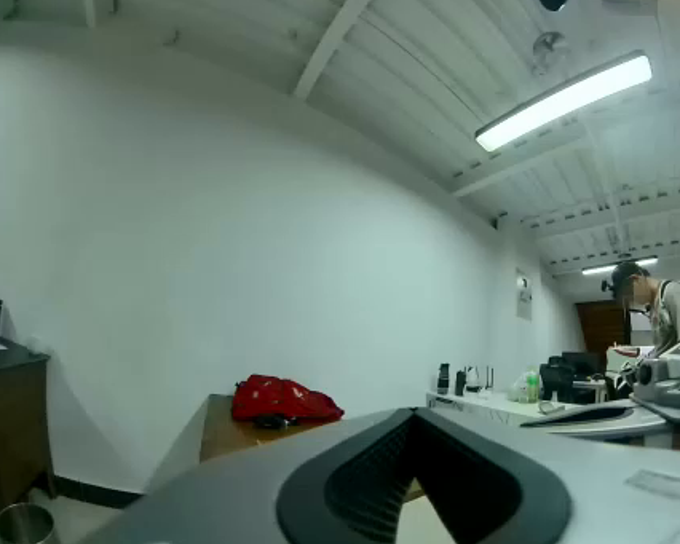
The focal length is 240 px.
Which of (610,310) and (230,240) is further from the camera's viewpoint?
(610,310)

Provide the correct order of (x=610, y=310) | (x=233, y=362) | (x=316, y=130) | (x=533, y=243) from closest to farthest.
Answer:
(x=233, y=362), (x=316, y=130), (x=533, y=243), (x=610, y=310)

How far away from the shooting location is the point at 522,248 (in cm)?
250.0

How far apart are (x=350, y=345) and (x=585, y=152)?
2.625 m

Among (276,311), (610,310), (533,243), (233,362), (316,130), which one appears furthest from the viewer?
(610,310)

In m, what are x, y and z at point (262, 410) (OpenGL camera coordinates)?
(-0.324, -0.529, -0.869)

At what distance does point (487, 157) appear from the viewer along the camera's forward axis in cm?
188.6

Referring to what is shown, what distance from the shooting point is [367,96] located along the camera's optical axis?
5.500 ft

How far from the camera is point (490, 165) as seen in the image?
187.9 cm

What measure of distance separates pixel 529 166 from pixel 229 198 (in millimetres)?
2255

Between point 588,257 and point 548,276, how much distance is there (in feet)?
2.770

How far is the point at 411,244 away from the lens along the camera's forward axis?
1876mm

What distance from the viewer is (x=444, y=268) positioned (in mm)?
2014

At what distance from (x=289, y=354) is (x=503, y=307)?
7.392 feet

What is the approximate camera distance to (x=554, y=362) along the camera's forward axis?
2.266 m

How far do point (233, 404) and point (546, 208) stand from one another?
11.439 ft

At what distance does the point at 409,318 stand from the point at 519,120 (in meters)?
1.556

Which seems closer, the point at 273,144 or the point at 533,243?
the point at 273,144

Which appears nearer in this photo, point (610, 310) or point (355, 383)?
point (355, 383)

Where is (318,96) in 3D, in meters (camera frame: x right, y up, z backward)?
(-0.226, 1.367, -1.731)

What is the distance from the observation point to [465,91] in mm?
1393

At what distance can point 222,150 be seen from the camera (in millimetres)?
1344

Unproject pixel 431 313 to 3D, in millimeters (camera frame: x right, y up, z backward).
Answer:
(740, -337, -1841)
